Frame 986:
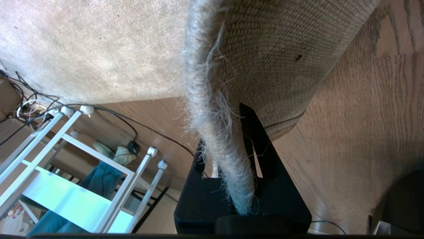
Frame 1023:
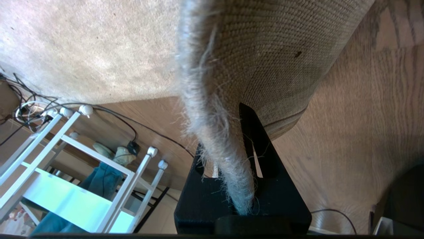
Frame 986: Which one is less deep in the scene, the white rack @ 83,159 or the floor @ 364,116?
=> the floor
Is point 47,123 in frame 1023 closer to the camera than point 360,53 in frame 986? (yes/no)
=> no
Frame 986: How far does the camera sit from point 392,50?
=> 27.9 cm
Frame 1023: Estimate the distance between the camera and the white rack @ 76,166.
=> 179.1 cm
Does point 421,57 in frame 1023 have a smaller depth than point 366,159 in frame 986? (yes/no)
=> yes
